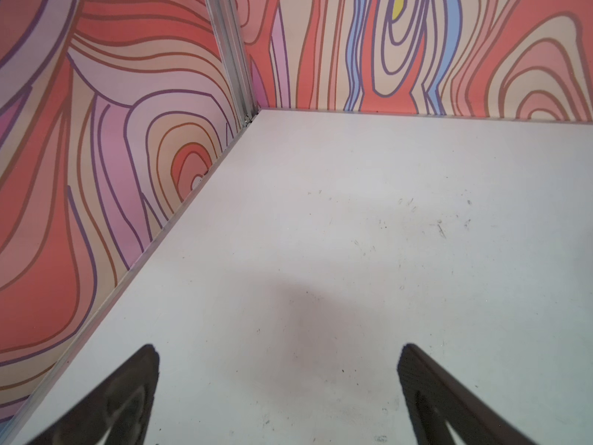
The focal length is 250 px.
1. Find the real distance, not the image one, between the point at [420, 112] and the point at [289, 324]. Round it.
15 inches.
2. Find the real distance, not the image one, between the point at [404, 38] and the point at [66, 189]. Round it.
19 inches.
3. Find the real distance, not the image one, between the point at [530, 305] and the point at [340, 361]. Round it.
6 inches.
